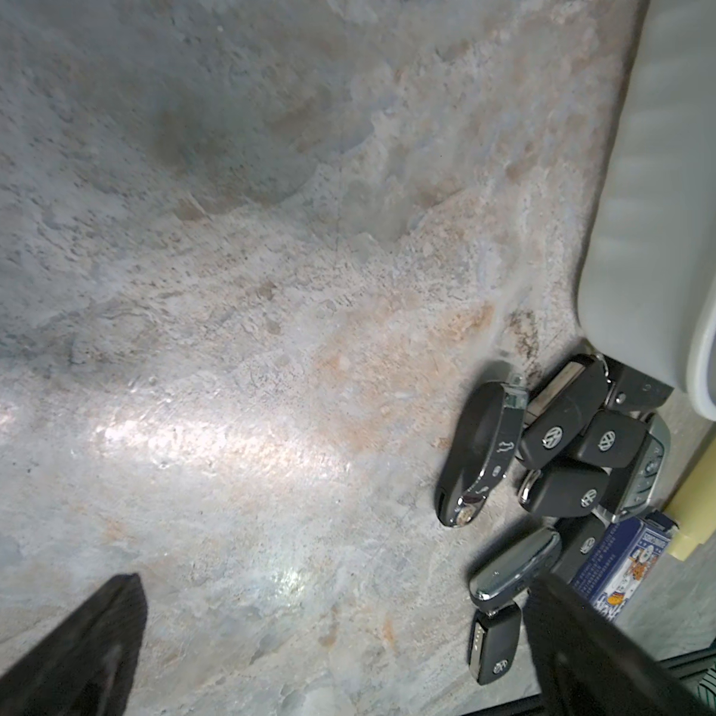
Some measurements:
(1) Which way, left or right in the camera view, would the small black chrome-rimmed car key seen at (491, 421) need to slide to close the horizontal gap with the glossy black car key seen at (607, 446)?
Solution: right
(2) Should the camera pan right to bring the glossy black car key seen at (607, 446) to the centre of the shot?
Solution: yes
